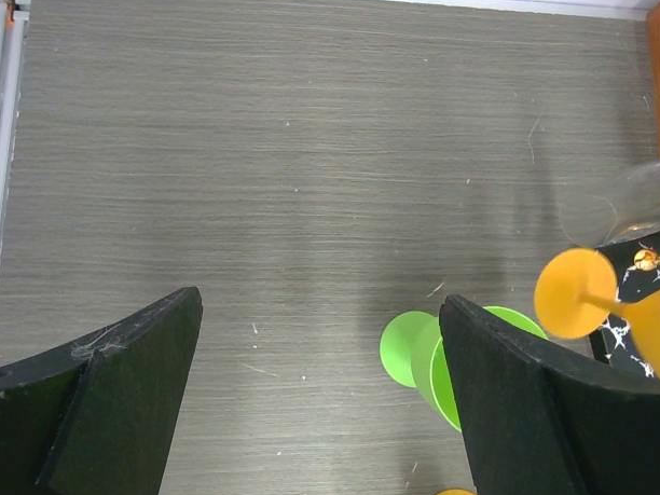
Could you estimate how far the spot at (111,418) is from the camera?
Looking through the camera, the spot at (111,418) is about 3.4 in away.

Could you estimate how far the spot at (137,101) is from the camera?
Looking through the camera, the spot at (137,101) is about 16.9 in away.

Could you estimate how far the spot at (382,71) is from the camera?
Looking through the camera, the spot at (382,71) is about 18.2 in away.

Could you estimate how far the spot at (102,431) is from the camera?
Looking through the camera, the spot at (102,431) is about 3.3 in away.

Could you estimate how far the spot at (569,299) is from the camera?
Looking through the camera, the spot at (569,299) is about 12.5 in away.

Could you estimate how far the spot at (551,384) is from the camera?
Looking through the camera, the spot at (551,384) is about 3.1 in away.

